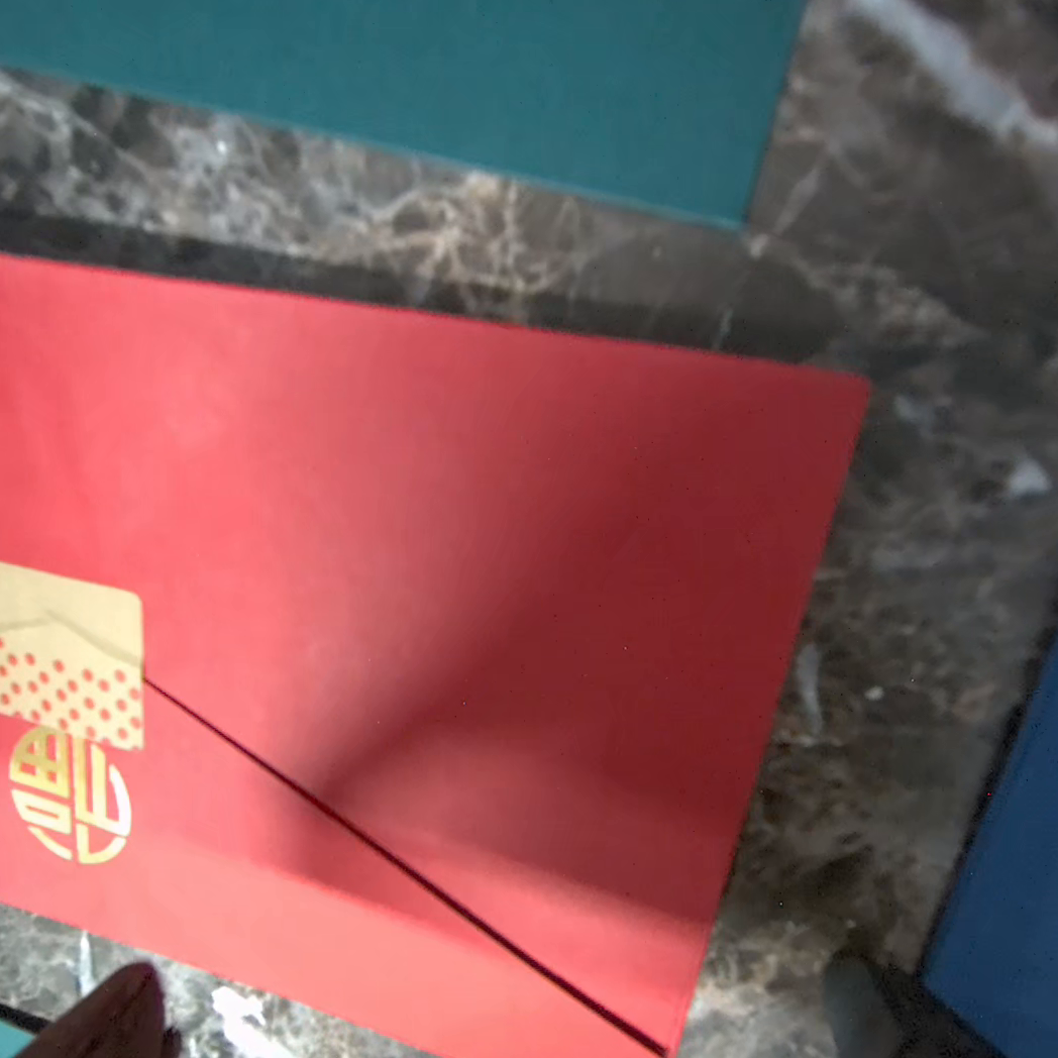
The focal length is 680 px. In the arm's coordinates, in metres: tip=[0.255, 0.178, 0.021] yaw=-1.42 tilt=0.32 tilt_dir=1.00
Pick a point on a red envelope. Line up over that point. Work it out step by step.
Red envelope: pixel (464, 545)
Spot straight below the gripper: (519, 940)
Gap right in the picture ≈ -0.007 m
Gap up in the picture ≈ 0.058 m
Picture right, in the arm's axes = (cos(yaw), sin(yaw)) = (cos(-1.42), sin(-1.42)) = (0.150, -0.989)
Picture up, in the arm's axes = (-sin(yaw), cos(yaw)) = (0.989, 0.150)
Move = gap right · picture right + gap up · picture up = -0.007 · (0.150, -0.989) + 0.058 · (0.989, 0.150) = (0.056, 0.016) m
Goal = tip + move = (0.255, 0.178) + (0.056, 0.016) = (0.311, 0.194) m
Distance to move = √(0.056² + 0.016²) = 0.058 m
Lined up to begin with (within 0.02 m)? 0.058 ≥ 0.02, so no
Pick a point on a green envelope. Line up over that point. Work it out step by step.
Green envelope: pixel (606, 87)
Spot straight below the gripper: (519, 940)
Gap right in the picture ≈ 0.009 m
Gap up in the picture ≈ 0.106 m
Picture right, in the arm's axes = (cos(yaw), sin(yaw)) = (cos(-1.42), sin(-1.42)) = (0.150, -0.989)
Picture up, in the arm's axes = (-sin(yaw), cos(yaw)) = (0.989, 0.150)
Move = gap right · picture right + gap up · picture up = 0.009 · (0.150, -0.989) + 0.106 · (0.989, 0.150) = (0.106, 0.007) m
Goal = tip + move = (0.255, 0.178) + (0.106, 0.007) = (0.361, 0.185) m
Distance to move = √(0.106² + 0.007²) = 0.106 m
Lined up to begin with (within 0.02 m)? 0.106 ≥ 0.02, so no
